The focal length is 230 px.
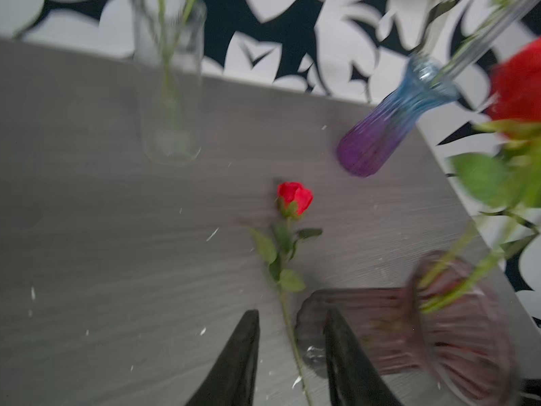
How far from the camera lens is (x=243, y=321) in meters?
0.086

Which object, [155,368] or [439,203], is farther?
[439,203]

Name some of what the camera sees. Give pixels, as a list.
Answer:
- vase (449, 334)

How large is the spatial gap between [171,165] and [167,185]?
0.116 feet

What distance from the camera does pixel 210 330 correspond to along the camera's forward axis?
0.300 m

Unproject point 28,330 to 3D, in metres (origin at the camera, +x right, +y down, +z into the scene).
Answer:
(-0.240, 0.119, 0.256)

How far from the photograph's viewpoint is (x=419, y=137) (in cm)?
68.2

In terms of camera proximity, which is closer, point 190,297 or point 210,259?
point 190,297

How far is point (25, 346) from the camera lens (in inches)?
9.90

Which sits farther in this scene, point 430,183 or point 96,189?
point 430,183

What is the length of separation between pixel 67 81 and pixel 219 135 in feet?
0.798

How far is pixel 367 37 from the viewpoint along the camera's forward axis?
52.3 centimetres

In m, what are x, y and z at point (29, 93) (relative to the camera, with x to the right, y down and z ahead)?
(-0.351, -0.150, 0.361)

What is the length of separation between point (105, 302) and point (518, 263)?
0.877m

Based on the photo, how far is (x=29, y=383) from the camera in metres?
0.242

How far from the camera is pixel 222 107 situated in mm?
471

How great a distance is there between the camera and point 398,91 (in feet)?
1.210

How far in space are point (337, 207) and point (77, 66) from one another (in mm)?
516
